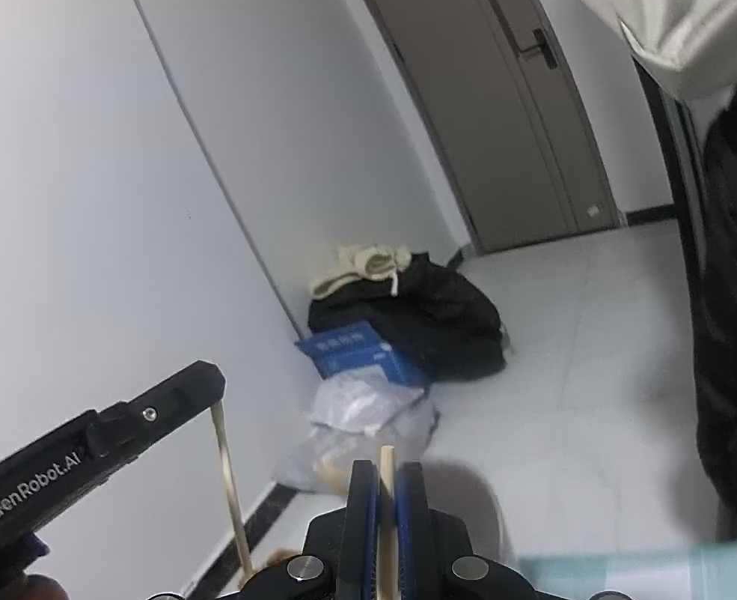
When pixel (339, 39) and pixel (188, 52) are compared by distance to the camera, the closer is pixel (188, 52).
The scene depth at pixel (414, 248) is 2.22 m.
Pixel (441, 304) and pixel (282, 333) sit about 0.49 m from each other.
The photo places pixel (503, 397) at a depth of 1.31 m.
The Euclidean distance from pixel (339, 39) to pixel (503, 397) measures 1.84 m.
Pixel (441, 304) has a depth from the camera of 1.36 m.
